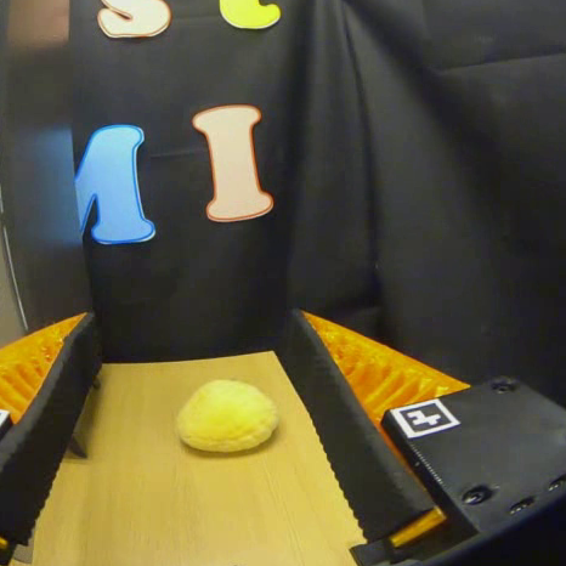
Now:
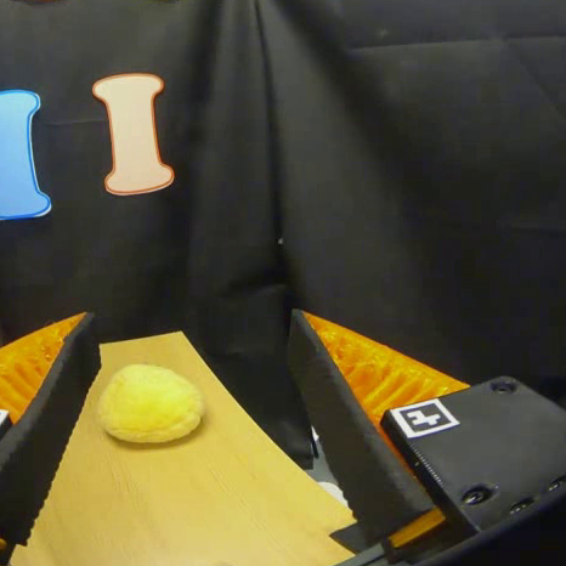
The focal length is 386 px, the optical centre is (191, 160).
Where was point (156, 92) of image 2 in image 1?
[253, 122]
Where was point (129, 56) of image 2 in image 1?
[226, 88]
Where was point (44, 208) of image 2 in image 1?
[149, 233]
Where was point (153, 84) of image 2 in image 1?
[251, 114]
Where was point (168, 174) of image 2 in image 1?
[267, 201]
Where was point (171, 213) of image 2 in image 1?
[271, 238]
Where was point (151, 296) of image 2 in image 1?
[248, 317]
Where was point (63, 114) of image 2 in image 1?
[166, 146]
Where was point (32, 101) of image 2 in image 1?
[135, 135]
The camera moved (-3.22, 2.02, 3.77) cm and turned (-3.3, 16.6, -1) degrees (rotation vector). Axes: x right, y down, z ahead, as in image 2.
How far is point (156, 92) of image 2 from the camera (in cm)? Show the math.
Same point in image 1: (253, 122)
Lens distortion: too large to triangulate
Estimated depth ~ 89.3 cm
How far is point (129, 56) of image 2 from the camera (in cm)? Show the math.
Same point in image 1: (226, 88)
Lens distortion: too large to triangulate
Estimated depth ~ 87.9 cm
